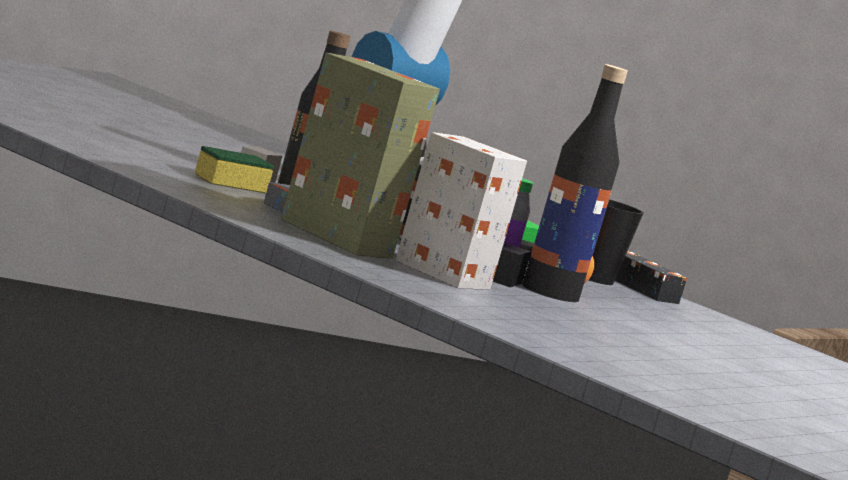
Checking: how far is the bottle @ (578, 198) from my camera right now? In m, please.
~2.75 meters
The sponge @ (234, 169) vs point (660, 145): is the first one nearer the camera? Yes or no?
yes
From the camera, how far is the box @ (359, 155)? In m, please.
~2.70 meters
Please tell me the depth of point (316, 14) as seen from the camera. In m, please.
~5.72 meters
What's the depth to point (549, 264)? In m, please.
~2.77 meters
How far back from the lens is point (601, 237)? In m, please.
~2.97 meters
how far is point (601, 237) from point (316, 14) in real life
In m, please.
~2.86 meters
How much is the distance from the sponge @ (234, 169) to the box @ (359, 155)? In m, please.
~0.28 meters
